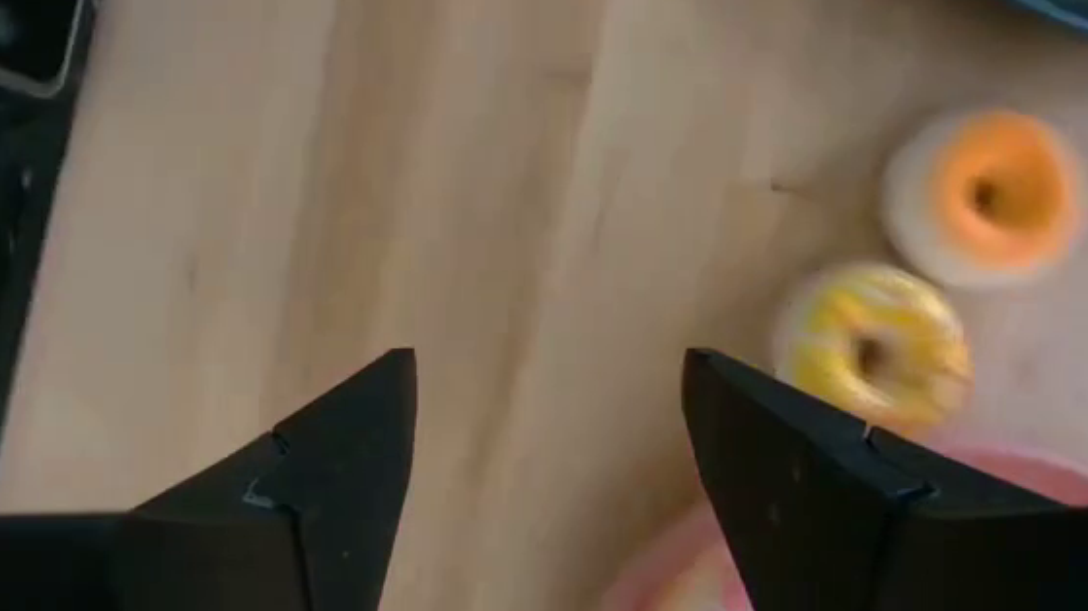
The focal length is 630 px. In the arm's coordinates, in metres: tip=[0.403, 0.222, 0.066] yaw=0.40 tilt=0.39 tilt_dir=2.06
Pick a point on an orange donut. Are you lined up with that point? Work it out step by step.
Orange donut: at (985, 191)
Spot straight below the gripper: (550, 349)
Offset right in the image ~ 0.112 m
Offset up in the image ~ 0.043 m
Image right, in the arm's axes = (cos(yaw), sin(yaw)) = (cos(0.40), sin(0.40)) = (0.921, 0.389)
Image up, in the arm's axes = (-sin(yaw), cos(yaw)) = (-0.389, 0.921)
Move = offset right * image right + offset up * image up = 0.112 * (0.921, 0.389) + 0.043 * (-0.389, 0.921) = (0.086, 0.083) m
Target = tip + move = (0.403, 0.222) + (0.086, 0.083) = (0.489, 0.305) m
Length of the move = sqrt(0.086**2 + 0.083**2) = 0.120 m
Lined up (within 0.02 m)? 0.120 >= 0.02, so no
